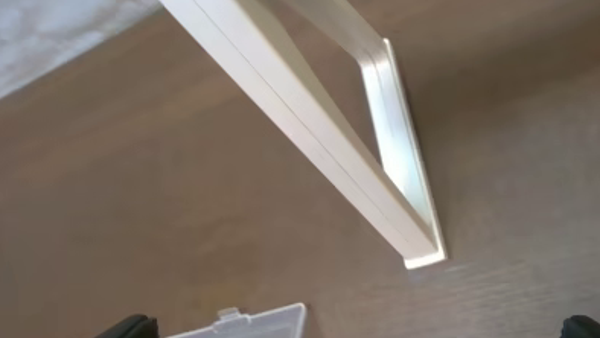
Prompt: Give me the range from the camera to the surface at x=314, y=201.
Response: Approx. 36.4 centimeters.

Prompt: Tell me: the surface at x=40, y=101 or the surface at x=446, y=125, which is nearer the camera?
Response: The surface at x=446, y=125.

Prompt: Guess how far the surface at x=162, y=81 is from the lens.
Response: Approx. 49.9 centimeters.

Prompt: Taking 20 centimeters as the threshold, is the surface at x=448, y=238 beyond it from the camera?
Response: Yes.

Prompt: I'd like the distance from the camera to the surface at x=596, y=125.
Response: Approx. 27.8 centimeters.

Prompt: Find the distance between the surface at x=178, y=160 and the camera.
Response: Approx. 45.0 centimeters.

